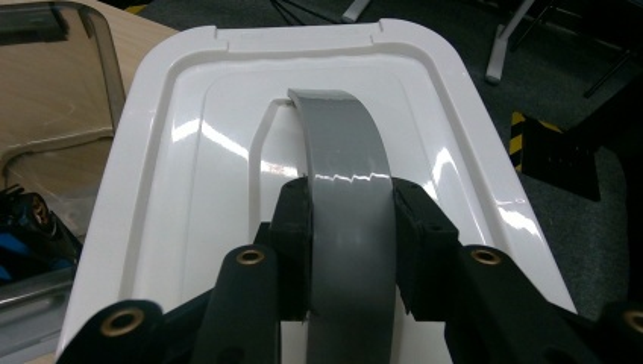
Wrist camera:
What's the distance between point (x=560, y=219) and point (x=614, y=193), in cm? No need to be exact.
I'd say 32 centimeters.

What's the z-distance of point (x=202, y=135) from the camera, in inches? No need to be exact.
Depth: 8 inches.

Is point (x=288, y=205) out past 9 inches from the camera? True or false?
false

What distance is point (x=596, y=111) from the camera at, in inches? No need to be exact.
It's about 45 inches away.

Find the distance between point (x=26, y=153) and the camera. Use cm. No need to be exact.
Depth: 32 centimeters.

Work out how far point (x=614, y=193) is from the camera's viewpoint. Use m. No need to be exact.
Estimated at 1.27 meters.

